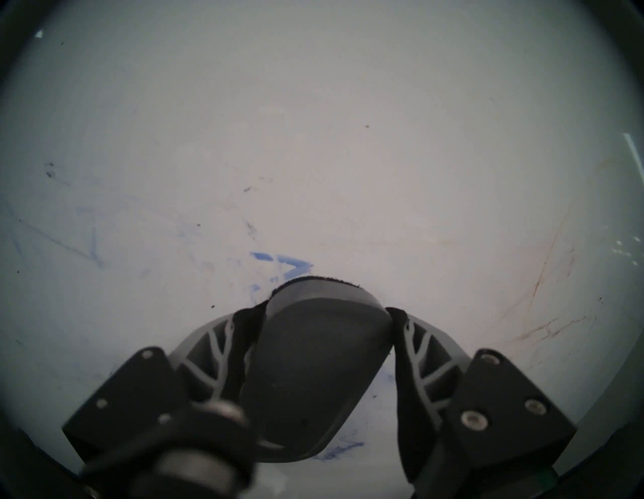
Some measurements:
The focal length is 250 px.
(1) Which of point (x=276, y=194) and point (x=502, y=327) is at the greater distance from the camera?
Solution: That would be point (x=502, y=327).
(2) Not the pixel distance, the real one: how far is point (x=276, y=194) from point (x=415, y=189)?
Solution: My estimate is 56 mm.
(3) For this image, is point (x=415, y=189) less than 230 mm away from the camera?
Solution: Yes
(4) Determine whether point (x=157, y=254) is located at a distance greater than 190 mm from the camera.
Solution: No
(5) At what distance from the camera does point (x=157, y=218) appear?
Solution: About 86 mm from the camera.
